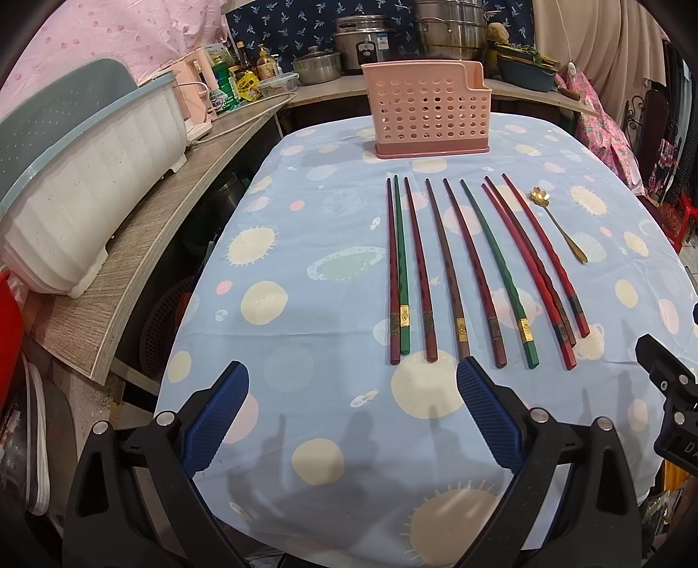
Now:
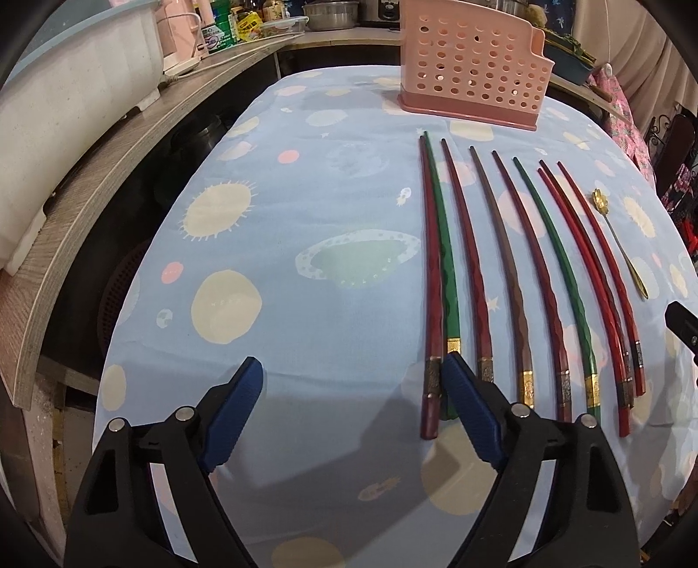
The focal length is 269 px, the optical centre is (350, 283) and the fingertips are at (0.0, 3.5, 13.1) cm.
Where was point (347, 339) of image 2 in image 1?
[340, 310]
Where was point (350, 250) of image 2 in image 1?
[340, 261]
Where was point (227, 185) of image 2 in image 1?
[256, 228]
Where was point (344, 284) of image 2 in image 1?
[337, 280]
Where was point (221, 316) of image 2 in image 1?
[261, 308]
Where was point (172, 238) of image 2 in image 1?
[220, 266]
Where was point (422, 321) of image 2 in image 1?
[387, 296]
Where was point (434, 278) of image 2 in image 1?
[392, 270]
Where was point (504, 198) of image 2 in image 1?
[449, 212]
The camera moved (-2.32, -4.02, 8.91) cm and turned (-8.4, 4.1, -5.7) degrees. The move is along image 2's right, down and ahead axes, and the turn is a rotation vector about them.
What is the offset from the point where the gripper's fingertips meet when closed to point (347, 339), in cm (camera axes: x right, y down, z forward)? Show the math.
Match in image 1: (340, 310)
Lens distortion: small
Without the rotation = (340, 310) rotated by (8.4, -4.1, 5.7) degrees = (320, 268)
Shift in y = 268 - 339 = -71 px
Pixels from centre = 268 - 283 = -15 px
Depth = (focal length * move down - pixels from centre * move ahead) / shift = (269 * (-4.02) - (-15) * 8.91) / (-71) = (-1081.38 - (-133.65)) / (-71) = -947.73 / (-71) = 13.3 cm
Right of the camera = (x - centre x) * depth / focal length = (347 - 350) * 13.3 / 269 = -0.1 cm
Down from the camera = (y - centre y) * depth / focal length = (339 - 283) * 13.3 / 269 = 2.8 cm
Offset = (right, down, depth) - fingertips = (-0.1, 2.8, 13.3) - (0.0, 3.5, 13.1) = (-0.1, -0.7, 0.2) cm
Between the fingers? yes
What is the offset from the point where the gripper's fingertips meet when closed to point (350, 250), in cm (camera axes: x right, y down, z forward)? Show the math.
Match in image 1: (340, 261)
Lens distortion: small
Without the rotation = (340, 261) rotated by (8.4, -4.1, 5.7) degrees = (324, 218)
Shift in y = 218 - 250 = -32 px
Pixels from centre = 218 - 283 = -65 px
Depth = (focal length * move down - pixels from centre * move ahead) / shift = (269 * (-4.02) - (-65) * 8.91) / (-32) = (-1081.38 - (-579.15)) / (-32) = -502.23 / (-32) = 15.7 cm
Right of the camera = (x - centre x) * depth / focal length = (350 - 350) * 15.7 / 269 = 0.0 cm
Down from the camera = (y - centre y) * depth / focal length = (250 - 283) * 15.7 / 269 = -1.9 cm
Offset = (right, down, depth) - fingertips = (0.0, -1.9, 15.7) - (0.0, 3.5, 13.1) = (0.0, -5.4, 2.6) cm
Between the fingers? no
